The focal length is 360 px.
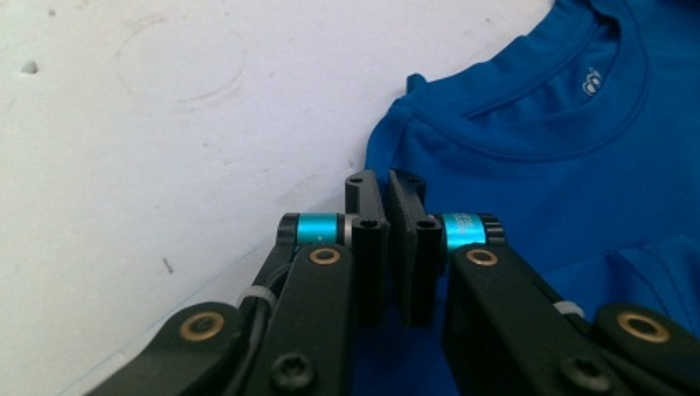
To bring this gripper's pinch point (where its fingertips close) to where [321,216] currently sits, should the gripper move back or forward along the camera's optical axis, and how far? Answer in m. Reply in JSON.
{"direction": "back", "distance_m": 0.024}

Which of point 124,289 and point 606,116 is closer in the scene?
point 124,289

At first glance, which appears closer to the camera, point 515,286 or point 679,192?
point 515,286

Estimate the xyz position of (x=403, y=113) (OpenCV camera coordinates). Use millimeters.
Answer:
(19, -30, 126)

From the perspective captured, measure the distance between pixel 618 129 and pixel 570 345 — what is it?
123 mm

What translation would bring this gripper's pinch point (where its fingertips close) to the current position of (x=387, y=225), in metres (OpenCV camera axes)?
(-0.001, 0.004, -0.028)

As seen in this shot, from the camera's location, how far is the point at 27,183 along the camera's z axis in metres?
0.112

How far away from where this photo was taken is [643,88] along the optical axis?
0.151 meters

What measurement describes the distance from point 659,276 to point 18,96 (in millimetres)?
221

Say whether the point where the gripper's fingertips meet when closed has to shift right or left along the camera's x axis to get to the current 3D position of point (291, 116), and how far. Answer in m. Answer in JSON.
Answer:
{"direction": "left", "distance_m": 0.032}

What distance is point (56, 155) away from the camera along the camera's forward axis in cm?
11.7

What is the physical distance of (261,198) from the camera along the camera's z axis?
0.116 meters

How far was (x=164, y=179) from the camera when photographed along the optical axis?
0.117 m

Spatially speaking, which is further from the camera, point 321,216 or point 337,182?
point 337,182

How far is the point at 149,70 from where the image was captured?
0.139 m

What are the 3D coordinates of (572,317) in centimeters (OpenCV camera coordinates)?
(3.8, 2.0, 6.1)

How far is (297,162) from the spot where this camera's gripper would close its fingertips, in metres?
0.034

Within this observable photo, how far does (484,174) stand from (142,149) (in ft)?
0.385

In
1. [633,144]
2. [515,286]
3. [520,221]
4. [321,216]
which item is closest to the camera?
[515,286]

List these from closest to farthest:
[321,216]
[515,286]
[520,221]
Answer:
[515,286] → [321,216] → [520,221]

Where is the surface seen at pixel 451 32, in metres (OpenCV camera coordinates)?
(0.047, -0.077, 0.165)

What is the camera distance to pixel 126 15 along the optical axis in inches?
6.01

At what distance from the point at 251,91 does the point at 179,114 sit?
2.8 centimetres

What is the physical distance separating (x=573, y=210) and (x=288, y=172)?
9.7 centimetres

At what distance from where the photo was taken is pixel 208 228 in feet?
0.360

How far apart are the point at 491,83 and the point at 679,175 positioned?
7.5 cm

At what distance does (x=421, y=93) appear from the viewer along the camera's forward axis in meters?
0.133
